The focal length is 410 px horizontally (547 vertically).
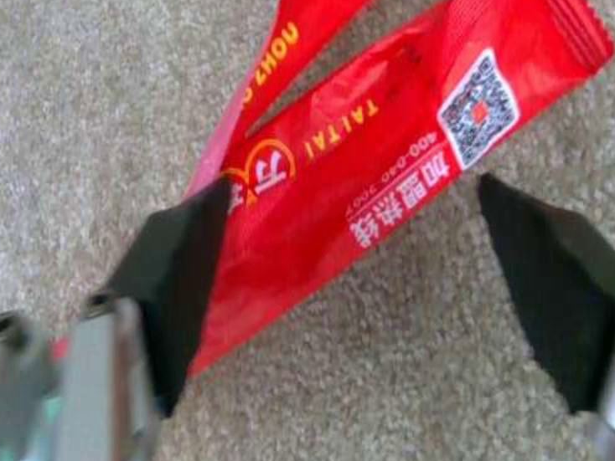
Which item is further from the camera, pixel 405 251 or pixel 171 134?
pixel 171 134

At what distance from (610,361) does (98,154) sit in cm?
21.5

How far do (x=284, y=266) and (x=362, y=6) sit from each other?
77 mm

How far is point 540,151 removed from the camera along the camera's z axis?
12.2 centimetres

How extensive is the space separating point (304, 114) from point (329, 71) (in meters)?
0.021

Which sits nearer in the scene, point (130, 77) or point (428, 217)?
point (428, 217)

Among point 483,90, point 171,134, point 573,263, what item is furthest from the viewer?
point 171,134

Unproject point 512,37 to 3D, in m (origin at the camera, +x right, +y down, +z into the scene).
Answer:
(0.060, -0.043, 0.114)

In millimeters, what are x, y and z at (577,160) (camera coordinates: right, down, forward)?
(81, -16, 118)

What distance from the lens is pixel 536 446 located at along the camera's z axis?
0.119 metres

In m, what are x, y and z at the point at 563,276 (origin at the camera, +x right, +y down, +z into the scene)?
(0.060, 0.008, 0.092)

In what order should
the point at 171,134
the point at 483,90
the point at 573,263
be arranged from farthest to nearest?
the point at 171,134
the point at 483,90
the point at 573,263

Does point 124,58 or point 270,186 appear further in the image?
point 124,58

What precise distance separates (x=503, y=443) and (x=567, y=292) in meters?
0.050

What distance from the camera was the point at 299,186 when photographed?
0.144 m

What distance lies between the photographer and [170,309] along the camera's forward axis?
0.307ft

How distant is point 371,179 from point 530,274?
5.2 cm

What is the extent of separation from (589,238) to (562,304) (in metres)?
0.015

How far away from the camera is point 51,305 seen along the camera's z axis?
208mm

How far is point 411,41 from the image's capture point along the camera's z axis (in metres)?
0.134

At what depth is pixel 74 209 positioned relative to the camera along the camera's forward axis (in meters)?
0.209

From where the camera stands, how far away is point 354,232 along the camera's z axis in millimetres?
138

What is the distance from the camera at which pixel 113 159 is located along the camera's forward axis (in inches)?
7.94
